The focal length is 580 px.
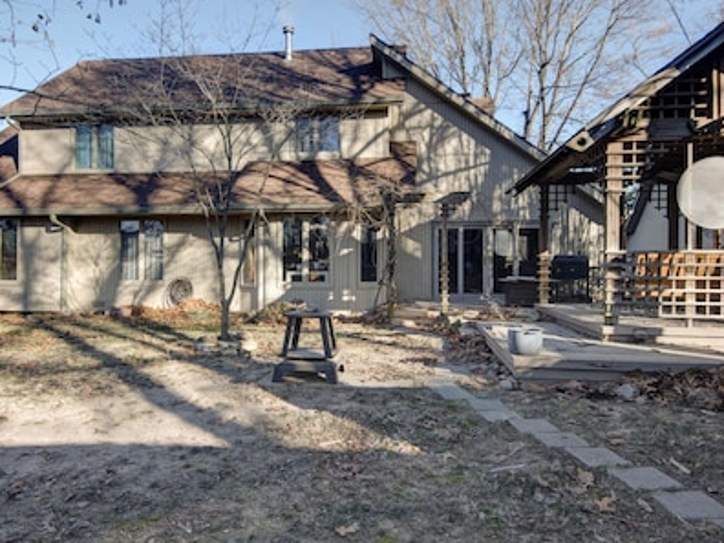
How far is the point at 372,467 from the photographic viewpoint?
4.37 meters

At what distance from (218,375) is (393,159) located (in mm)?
8830

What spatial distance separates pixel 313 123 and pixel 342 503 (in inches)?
498

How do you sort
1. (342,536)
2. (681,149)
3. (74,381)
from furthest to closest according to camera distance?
1. (681,149)
2. (74,381)
3. (342,536)

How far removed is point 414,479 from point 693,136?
6.95 m

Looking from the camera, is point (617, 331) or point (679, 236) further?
point (679, 236)

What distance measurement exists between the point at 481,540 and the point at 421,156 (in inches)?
527

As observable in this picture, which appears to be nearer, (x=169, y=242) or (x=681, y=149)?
(x=681, y=149)

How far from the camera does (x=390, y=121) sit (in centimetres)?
1536

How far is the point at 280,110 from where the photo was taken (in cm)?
1201

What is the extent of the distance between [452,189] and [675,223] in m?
5.53

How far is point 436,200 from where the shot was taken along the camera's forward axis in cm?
1258

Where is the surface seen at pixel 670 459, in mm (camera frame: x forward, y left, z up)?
(4457, -2349, -1434)

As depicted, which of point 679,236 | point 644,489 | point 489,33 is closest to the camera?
point 644,489

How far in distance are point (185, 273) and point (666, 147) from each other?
10957 mm

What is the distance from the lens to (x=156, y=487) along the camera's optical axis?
4016mm

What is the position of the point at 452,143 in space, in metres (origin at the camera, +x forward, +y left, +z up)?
(15.64, -2.46, 3.48)

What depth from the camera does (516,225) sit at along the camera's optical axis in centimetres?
1522

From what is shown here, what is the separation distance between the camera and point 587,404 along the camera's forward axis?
20.0ft

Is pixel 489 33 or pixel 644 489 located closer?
pixel 644 489

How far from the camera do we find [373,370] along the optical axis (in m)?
7.96

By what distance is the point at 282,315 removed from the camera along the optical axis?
1320 centimetres

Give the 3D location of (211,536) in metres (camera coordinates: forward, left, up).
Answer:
(3.27, 0.85, -1.49)
